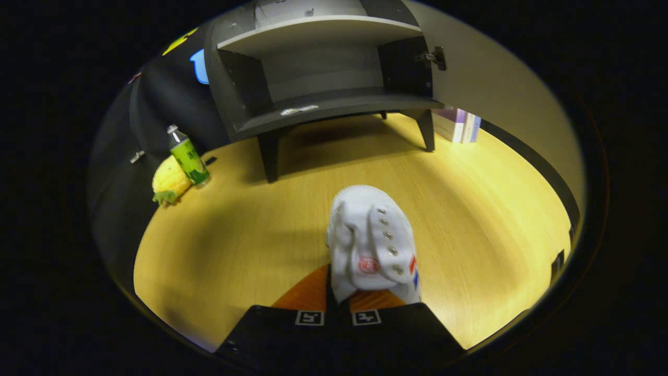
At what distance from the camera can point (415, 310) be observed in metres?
0.060

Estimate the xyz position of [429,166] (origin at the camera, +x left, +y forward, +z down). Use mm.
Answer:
(-162, 269, -57)

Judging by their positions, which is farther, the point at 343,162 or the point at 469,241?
the point at 343,162

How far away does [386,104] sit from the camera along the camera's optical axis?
0.708ft

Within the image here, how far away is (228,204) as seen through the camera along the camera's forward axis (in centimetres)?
27.4

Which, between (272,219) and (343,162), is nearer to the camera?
(272,219)

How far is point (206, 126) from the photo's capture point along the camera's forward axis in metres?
0.515

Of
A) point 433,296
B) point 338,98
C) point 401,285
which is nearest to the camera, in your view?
point 401,285

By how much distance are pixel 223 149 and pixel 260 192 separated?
0.460m

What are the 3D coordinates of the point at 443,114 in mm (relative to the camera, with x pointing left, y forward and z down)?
(-263, 319, -228)

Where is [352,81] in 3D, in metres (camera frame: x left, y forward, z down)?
(-0.042, 0.400, -0.384)

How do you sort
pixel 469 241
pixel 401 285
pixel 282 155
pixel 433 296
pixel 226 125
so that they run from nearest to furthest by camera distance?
1. pixel 401 285
2. pixel 433 296
3. pixel 469 241
4. pixel 226 125
5. pixel 282 155

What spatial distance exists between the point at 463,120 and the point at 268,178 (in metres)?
0.455

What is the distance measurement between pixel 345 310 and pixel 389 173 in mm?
240

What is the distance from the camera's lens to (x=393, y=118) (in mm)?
460

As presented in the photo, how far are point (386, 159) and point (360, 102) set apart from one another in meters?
0.127

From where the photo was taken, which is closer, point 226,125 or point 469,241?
point 469,241

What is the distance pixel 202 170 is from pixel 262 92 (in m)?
0.282

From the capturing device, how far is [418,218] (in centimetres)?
19.8

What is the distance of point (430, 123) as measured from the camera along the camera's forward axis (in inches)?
10.09

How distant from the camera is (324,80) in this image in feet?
1.284

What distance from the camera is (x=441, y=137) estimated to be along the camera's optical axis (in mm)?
351

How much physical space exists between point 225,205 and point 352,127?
37.3 cm
